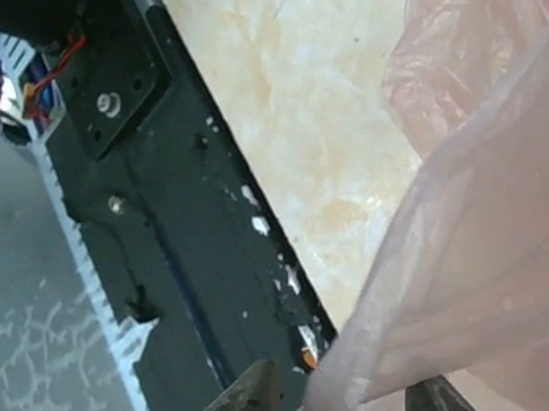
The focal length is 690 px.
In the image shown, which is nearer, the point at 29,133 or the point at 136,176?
the point at 136,176

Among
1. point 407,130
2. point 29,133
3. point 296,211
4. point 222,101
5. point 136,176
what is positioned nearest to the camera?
point 407,130

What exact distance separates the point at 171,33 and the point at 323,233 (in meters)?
0.149

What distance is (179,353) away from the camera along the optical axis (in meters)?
0.344

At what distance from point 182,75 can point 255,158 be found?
0.070 metres

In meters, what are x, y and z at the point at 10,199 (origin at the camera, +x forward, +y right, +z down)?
(0.464, -0.167, -0.002)

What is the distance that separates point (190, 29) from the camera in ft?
1.220

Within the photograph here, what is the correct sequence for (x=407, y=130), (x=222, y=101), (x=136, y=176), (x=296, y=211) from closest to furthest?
1. (x=407, y=130)
2. (x=296, y=211)
3. (x=222, y=101)
4. (x=136, y=176)

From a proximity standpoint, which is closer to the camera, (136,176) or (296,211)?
(296,211)

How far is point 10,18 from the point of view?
389 mm

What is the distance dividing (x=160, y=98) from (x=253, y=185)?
81mm

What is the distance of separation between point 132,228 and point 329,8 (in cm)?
15.6

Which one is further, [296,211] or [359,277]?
[296,211]

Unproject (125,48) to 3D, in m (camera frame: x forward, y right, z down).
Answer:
(0.388, -0.077, -0.083)

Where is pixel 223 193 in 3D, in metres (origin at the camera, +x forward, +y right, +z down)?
(0.342, -0.023, -0.005)

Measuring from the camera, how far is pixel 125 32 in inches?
15.33

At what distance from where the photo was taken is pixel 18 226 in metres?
0.455

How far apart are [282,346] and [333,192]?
73mm

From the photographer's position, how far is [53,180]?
43.4cm

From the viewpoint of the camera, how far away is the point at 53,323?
420 mm

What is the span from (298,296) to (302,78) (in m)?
0.099

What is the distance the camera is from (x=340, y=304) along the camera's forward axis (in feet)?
0.951

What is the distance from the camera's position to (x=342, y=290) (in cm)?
29.0
